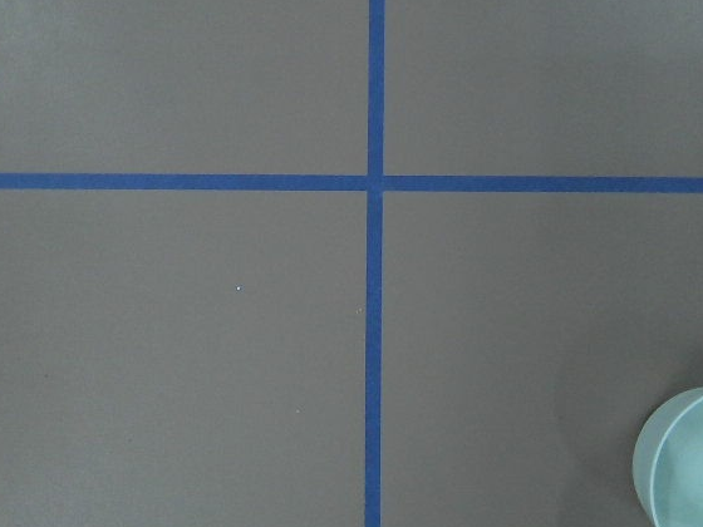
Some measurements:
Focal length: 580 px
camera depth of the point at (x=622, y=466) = 376 millimeters
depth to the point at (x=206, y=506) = 374 millimeters
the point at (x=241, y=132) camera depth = 387 millimeters
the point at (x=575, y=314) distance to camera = 381 millimeters
